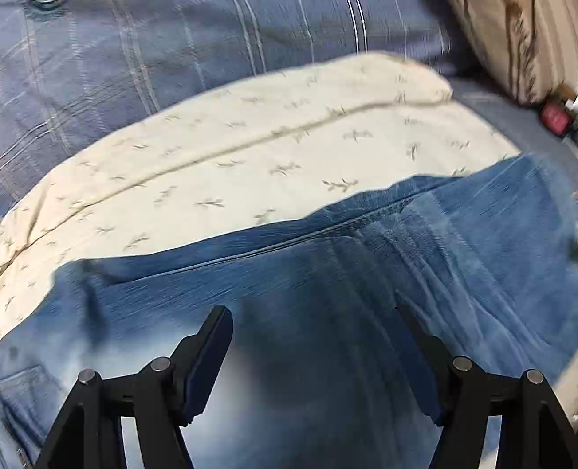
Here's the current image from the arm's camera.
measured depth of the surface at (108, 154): 11 in
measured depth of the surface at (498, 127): 9 in
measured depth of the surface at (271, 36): 11 in
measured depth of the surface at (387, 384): 5 in
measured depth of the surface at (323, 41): 12 in
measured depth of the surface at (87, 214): 9 in
